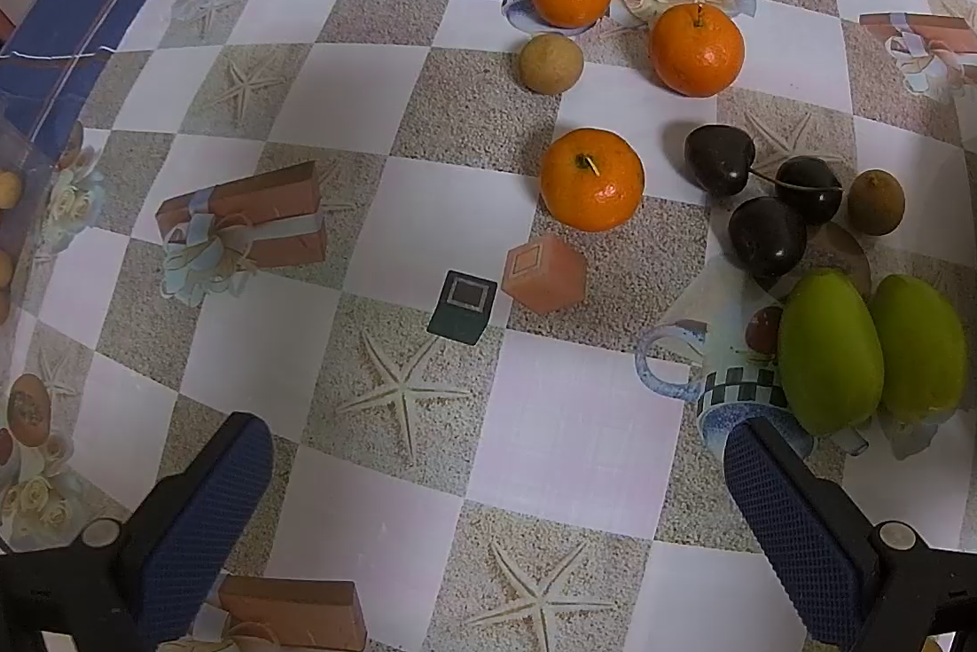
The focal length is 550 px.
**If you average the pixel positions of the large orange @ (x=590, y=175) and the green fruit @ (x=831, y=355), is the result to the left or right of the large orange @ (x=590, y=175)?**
right

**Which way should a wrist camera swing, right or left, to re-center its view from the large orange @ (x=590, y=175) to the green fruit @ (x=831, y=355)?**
right

